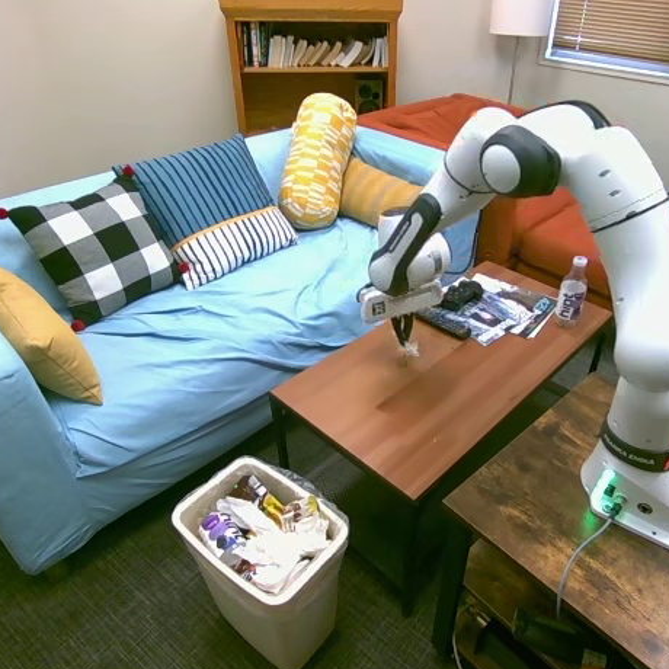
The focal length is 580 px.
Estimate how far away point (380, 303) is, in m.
1.309
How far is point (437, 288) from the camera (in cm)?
133.9
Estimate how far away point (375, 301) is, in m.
1.299
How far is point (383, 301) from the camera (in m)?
1.307
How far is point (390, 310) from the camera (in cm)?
132.7
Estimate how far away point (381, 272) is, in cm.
113.0
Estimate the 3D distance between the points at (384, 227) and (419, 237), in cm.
18.8
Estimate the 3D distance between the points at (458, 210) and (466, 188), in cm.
4.3
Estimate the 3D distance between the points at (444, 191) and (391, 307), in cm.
39.2
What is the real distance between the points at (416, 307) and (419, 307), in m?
0.008
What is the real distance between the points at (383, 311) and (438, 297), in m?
0.139
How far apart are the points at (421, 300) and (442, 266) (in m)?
0.174
